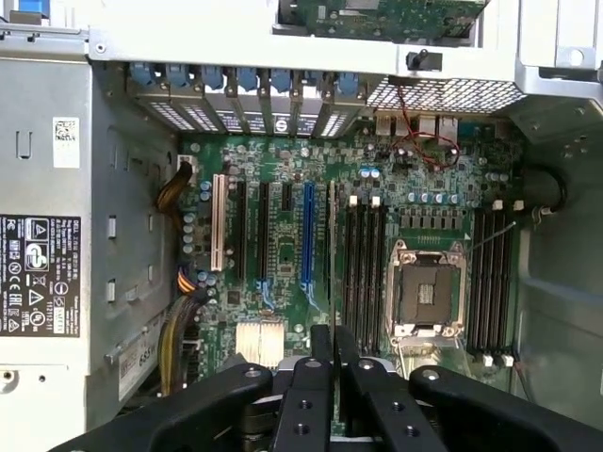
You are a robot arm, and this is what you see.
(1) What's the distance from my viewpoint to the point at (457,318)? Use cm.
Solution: 36.2 cm.
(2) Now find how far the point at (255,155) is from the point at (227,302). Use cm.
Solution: 14.0 cm.
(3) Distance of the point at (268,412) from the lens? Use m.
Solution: 0.099 m.
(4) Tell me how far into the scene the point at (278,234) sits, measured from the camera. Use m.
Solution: 0.349 m.
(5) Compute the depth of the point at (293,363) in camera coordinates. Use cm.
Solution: 11.4 cm.
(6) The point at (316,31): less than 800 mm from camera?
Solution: Yes.
